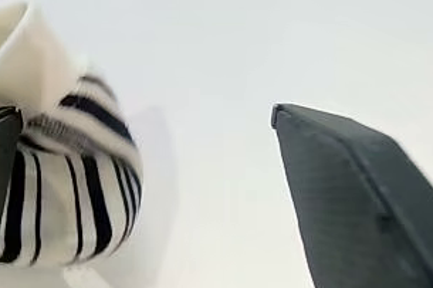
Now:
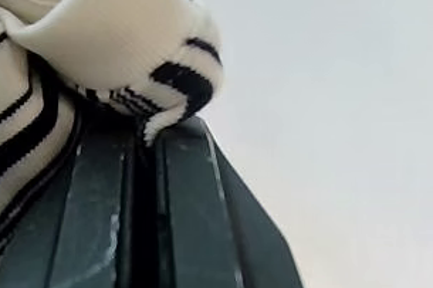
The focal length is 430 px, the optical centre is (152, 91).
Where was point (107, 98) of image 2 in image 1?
moved
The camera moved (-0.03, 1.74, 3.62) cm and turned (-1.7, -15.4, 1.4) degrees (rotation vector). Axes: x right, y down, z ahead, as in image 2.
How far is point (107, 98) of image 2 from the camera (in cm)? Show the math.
In image 1: it moved, so can't triangulate
Estimated depth ≈ 7.5 cm
